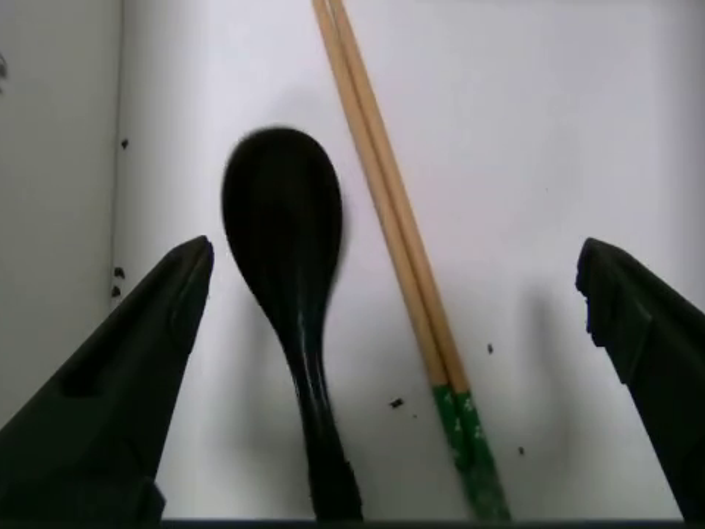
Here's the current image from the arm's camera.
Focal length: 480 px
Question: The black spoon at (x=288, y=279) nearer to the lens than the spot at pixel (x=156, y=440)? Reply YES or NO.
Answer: NO

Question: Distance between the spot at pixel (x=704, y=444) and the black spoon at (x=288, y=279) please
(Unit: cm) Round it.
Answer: The distance is about 13 centimetres.

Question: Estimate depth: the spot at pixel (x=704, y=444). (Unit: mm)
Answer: Roughly 72 millimetres.

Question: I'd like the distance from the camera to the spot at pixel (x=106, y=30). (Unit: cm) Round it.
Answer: Its depth is about 17 centimetres.

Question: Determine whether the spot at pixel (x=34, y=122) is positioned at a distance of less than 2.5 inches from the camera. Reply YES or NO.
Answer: NO

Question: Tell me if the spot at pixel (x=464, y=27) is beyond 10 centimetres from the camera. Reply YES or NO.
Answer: YES

